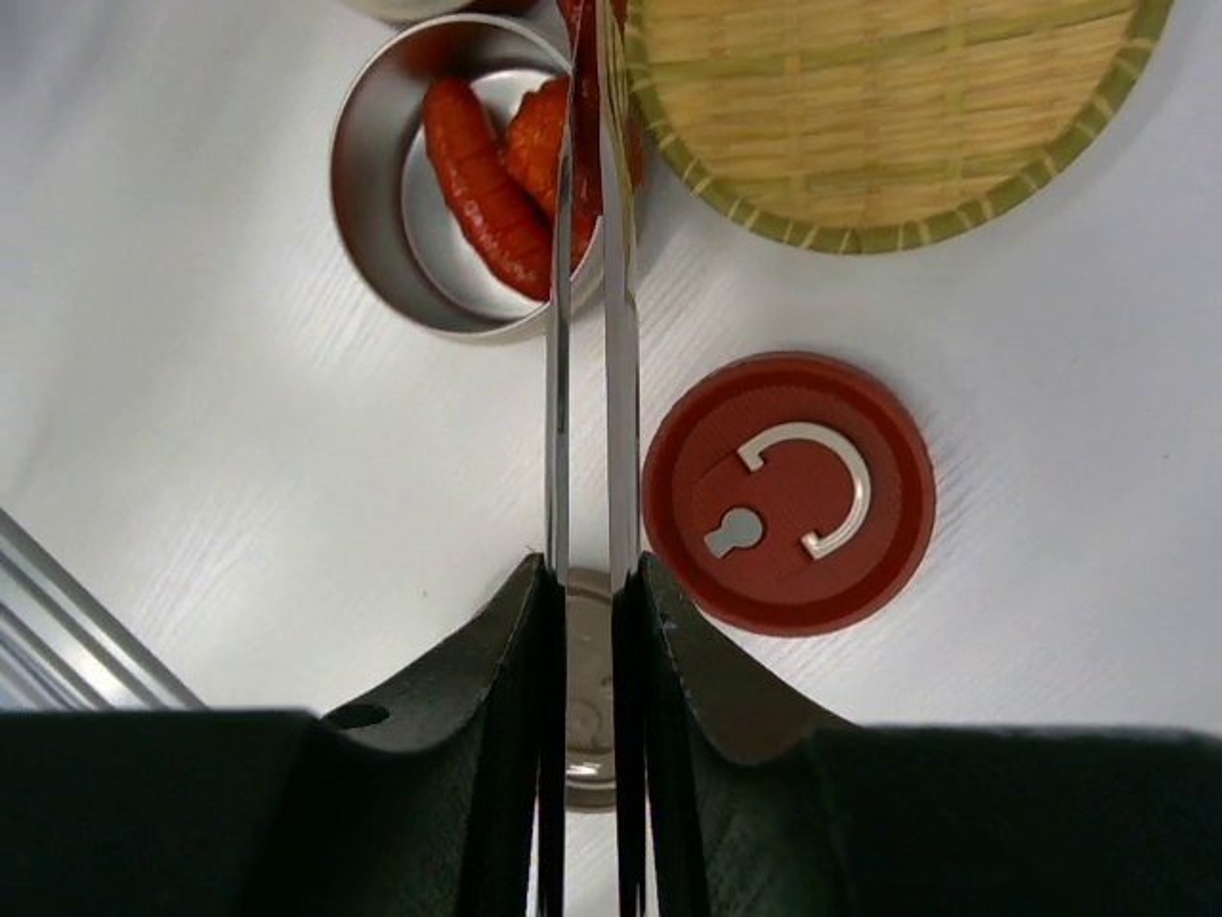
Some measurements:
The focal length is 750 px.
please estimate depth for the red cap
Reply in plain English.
From the viewpoint of this photo, the red cap is 29.5 cm away.

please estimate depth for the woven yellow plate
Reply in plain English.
From the viewpoint of this photo, the woven yellow plate is 26.9 cm away.

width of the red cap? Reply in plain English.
The breadth of the red cap is about 11.2 cm.

